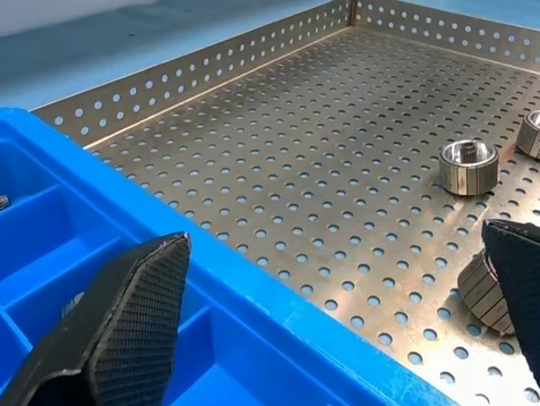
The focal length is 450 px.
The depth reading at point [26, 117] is 26.3 cm.
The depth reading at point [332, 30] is 52.9 cm.
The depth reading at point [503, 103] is 38.3 cm.
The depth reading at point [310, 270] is 24.3 cm.
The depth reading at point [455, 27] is 46.8 cm.
